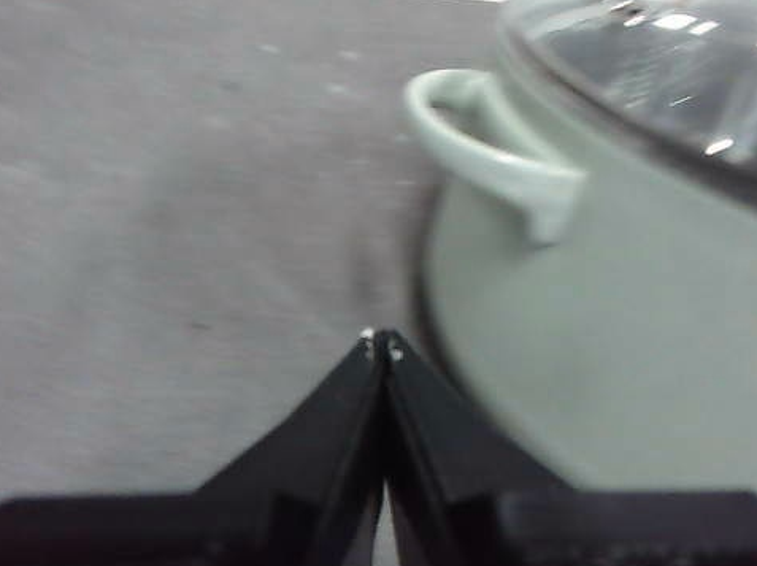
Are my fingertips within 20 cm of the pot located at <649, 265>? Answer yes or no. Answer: Yes.
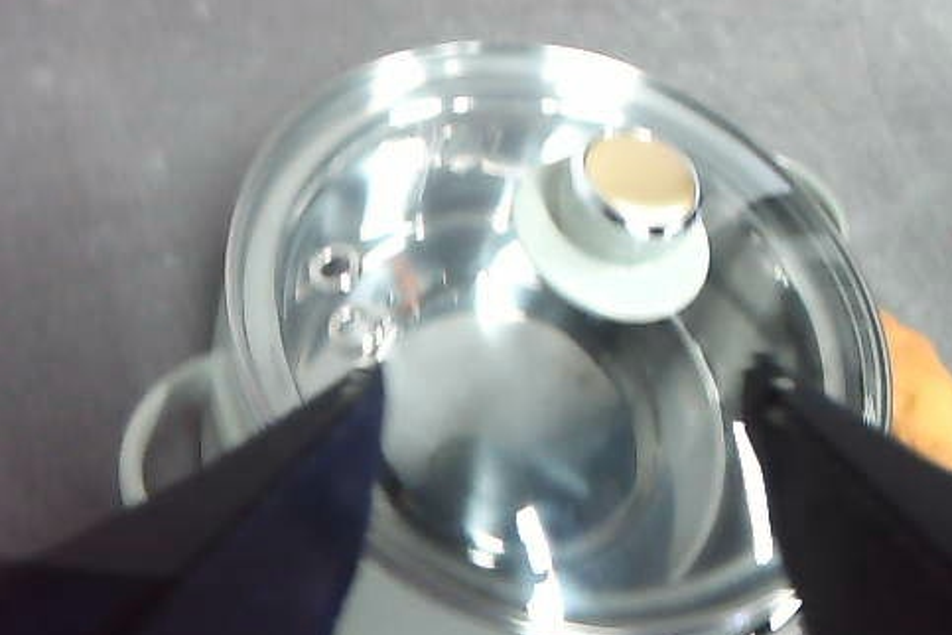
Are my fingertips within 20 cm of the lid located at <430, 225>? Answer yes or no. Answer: No.
